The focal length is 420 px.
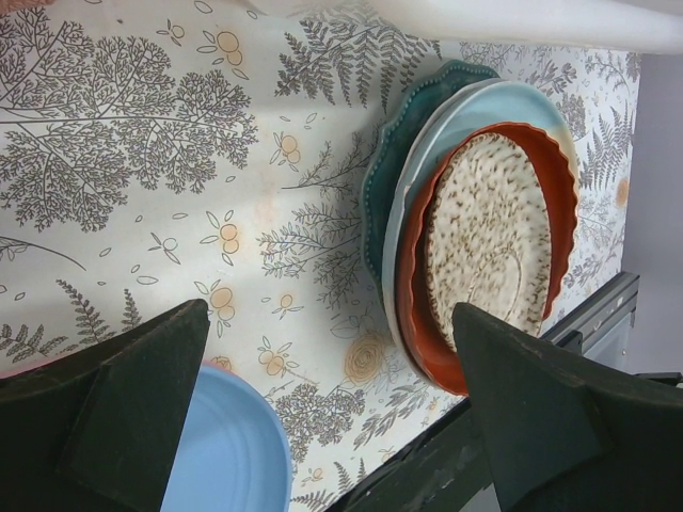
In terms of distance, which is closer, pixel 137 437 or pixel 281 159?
pixel 137 437

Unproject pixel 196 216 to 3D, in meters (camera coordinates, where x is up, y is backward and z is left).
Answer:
(0.023, -0.215, 0.070)

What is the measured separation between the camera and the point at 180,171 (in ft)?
0.674

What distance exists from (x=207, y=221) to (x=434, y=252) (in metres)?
0.122

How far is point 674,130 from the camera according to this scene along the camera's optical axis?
54.3 cm

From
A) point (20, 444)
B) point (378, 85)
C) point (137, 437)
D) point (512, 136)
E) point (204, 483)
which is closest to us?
point (20, 444)

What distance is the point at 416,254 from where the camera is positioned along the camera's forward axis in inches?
8.90

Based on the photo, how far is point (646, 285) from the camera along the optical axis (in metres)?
0.643

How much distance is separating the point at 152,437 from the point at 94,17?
169mm

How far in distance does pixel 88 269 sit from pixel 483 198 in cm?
21.1

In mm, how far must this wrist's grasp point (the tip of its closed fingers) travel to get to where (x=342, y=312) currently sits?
140

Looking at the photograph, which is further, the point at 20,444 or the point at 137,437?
the point at 137,437

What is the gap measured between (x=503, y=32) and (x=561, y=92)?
0.328 m

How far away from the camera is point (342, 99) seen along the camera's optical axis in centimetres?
25.4

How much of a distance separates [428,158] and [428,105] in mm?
61

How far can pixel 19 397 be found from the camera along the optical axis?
6.3 cm

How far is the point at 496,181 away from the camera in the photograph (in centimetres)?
24.7

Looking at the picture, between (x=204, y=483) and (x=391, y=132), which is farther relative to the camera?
(x=391, y=132)

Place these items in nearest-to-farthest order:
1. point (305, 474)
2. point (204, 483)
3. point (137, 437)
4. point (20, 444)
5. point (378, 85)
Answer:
1. point (20, 444)
2. point (137, 437)
3. point (204, 483)
4. point (378, 85)
5. point (305, 474)

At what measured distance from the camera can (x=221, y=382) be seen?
0.599 feet

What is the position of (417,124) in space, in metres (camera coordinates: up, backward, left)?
(0.085, -0.261, -0.053)

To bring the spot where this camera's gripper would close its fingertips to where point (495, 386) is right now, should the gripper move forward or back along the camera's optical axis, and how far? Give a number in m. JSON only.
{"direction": "back", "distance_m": 0.039}

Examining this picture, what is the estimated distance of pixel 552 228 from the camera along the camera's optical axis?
29.8 cm

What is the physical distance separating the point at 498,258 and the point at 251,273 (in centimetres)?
16.0

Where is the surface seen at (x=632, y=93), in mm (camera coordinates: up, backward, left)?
(206, -512, -370)

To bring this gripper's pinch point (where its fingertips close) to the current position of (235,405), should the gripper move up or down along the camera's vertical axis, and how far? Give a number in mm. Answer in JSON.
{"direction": "down", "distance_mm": 52}

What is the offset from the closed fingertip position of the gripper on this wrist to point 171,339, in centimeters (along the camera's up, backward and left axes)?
(-0.4, 3.3, 4.4)
